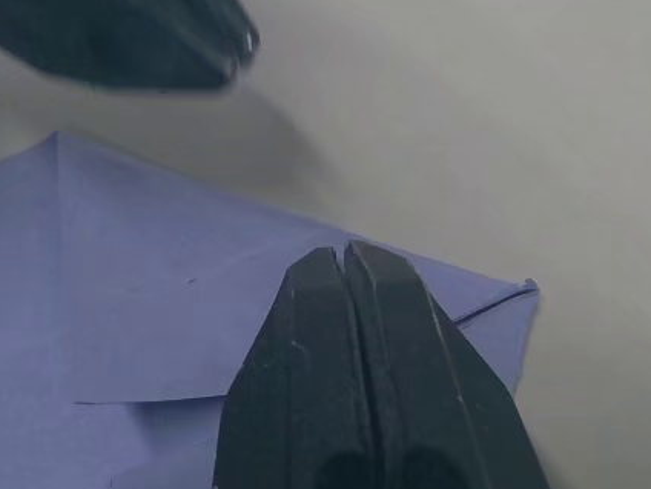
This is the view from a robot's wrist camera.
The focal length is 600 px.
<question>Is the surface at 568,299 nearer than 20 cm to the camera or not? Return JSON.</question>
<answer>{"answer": true}</answer>
